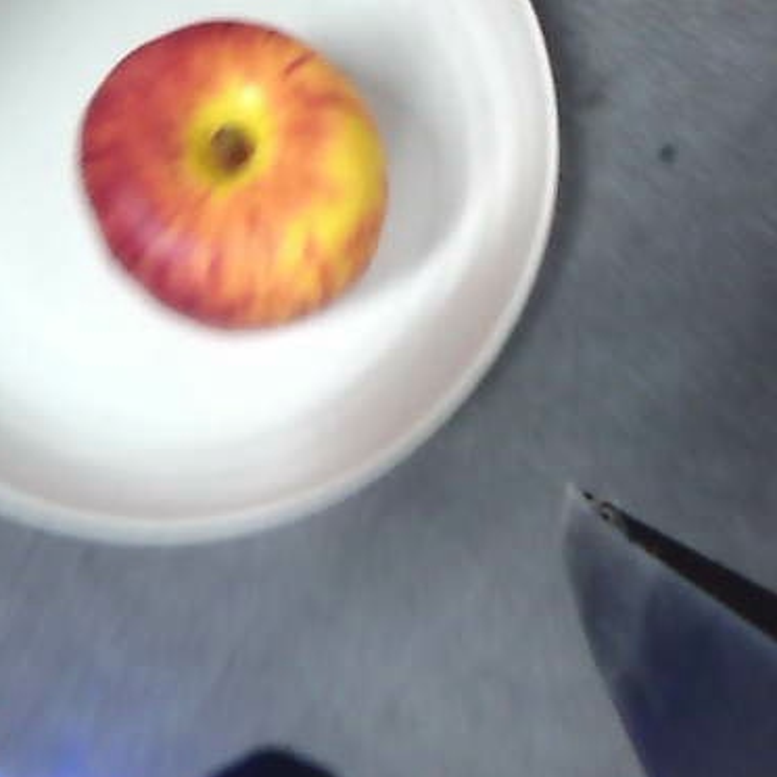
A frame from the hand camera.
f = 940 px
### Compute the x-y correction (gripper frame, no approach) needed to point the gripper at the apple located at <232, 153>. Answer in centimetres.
To line the gripper up with the apple located at <232, 153> in its own frame, it should move 0.6 centimeters left and 3.5 centimeters up.

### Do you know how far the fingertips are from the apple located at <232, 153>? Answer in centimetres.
Measured from the fingertips, the apple located at <232, 153> is 9.1 centimeters away.

